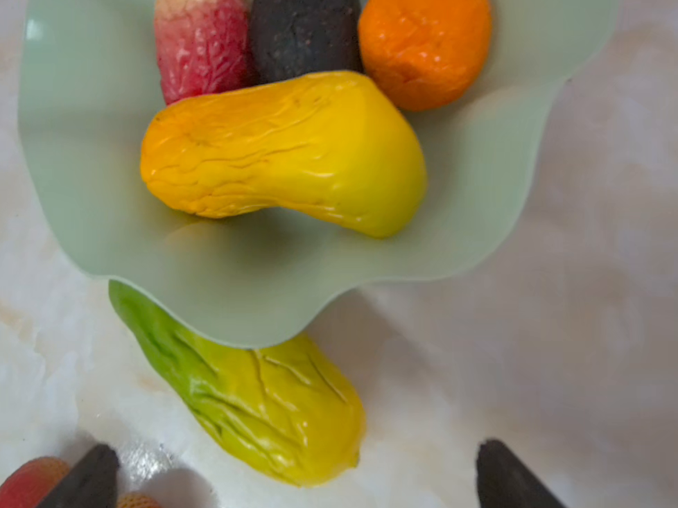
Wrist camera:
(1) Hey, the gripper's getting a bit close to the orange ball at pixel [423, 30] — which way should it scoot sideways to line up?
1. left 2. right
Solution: 2
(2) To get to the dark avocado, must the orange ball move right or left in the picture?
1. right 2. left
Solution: 2
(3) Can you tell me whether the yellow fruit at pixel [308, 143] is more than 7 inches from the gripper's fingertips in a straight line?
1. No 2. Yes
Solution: 1
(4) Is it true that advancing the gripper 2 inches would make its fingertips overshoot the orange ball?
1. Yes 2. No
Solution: 2
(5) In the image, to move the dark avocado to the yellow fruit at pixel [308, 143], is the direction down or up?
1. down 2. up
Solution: 1
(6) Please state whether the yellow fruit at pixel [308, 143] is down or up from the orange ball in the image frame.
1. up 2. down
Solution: 2
